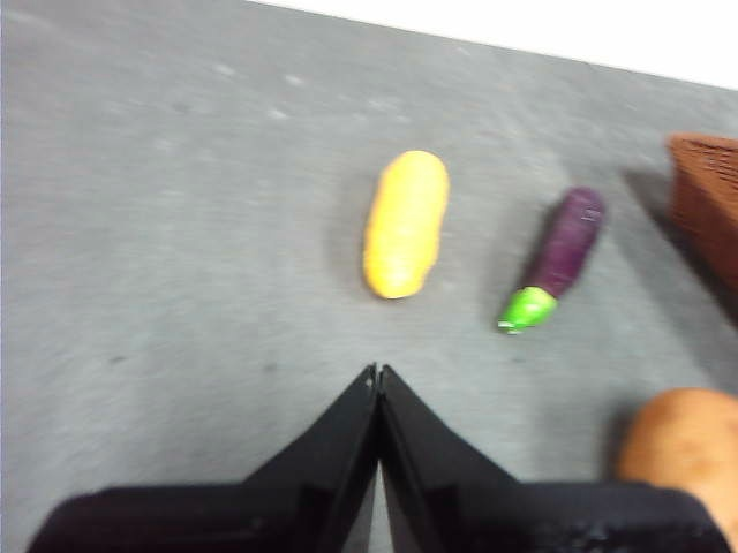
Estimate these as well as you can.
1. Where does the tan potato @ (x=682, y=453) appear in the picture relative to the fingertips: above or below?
below
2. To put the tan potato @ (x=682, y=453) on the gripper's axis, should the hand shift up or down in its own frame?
down
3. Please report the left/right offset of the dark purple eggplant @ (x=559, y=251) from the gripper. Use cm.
12 cm to the right
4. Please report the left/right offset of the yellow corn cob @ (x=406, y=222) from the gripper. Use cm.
2 cm to the right
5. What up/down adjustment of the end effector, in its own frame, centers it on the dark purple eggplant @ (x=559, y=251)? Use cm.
3 cm down
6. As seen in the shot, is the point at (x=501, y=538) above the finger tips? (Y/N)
N
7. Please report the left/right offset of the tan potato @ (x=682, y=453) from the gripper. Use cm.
13 cm to the right
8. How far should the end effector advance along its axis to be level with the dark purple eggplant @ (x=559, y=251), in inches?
~9 in
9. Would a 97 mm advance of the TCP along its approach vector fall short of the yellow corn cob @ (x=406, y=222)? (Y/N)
Y
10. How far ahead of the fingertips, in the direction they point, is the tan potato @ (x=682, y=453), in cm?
~8 cm
